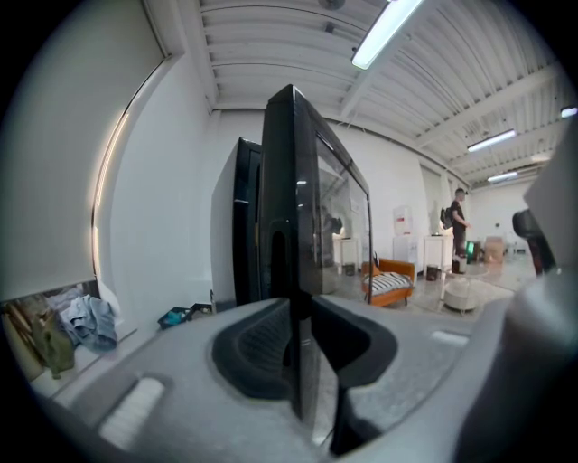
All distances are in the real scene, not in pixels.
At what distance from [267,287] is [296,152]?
11.8 cm

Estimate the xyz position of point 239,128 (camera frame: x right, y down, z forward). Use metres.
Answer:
(-0.732, -1.378, 1.549)

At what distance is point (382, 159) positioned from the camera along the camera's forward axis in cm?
193.9

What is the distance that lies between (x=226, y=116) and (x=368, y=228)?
7.656ft

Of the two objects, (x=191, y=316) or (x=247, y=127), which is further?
(x=247, y=127)

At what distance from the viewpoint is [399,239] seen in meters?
1.746

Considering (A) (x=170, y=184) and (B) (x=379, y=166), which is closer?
(A) (x=170, y=184)

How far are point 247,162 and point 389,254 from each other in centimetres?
236.8

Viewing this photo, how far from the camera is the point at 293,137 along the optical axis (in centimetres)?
10.8

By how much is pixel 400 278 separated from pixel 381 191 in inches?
53.61

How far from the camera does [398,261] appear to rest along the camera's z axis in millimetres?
1363

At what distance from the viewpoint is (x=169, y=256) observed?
0.948 metres

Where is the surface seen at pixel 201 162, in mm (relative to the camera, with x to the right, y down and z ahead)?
(-1154, -848, 1432)

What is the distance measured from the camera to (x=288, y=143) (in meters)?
0.108

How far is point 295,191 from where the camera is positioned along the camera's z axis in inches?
4.15

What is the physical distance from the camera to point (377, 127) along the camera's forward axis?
1826mm

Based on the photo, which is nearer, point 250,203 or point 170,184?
point 250,203

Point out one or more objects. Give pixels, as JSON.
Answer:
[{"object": "person", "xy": [460, 221]}]
